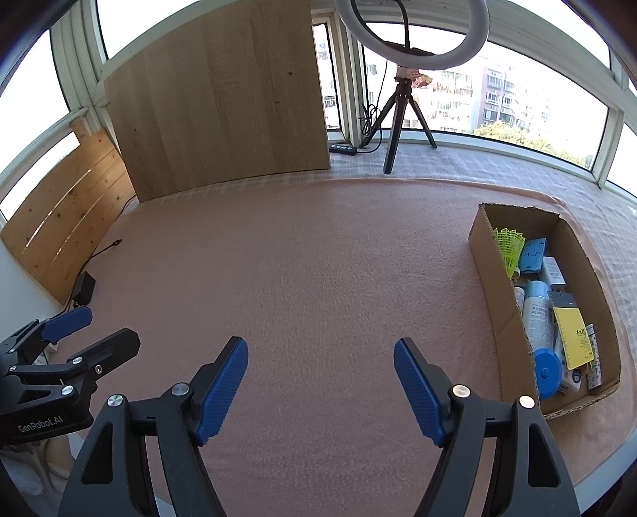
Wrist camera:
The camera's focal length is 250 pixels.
- How far away does point [299, 484] sit from the point where this was shot? A rough figure will do. Spell it out.
- Sixteen centimetres
- From this vantage point, how far off is the counter located at [319, 278]? A rough figure will do. Spell it out.
- Thirty centimetres
- Given the black power strip located at [342, 148] and the yellow-green shuttlecock located at [508, 247], return the one closer to the camera.
- The yellow-green shuttlecock
- Which one is farther, camera-wise: the black tripod located at [398, 117] or the cardboard box located at [498, 286]?
- The black tripod
- depth of point [225, 82]
A rough figure will do. Spell it out.
- Thirty-four centimetres
- Q: distance between point [225, 82] and the black tripod located at [398, 117]? A rough figure will do. Spell it out.
- Thirty-four centimetres
- depth of point [410, 280]
A rough figure will do. Spell it out.
- Twenty-eight centimetres
- At what distance from the camera does point [347, 145] appear? A rough figure will do. Spell it out.
- Fifty-two centimetres
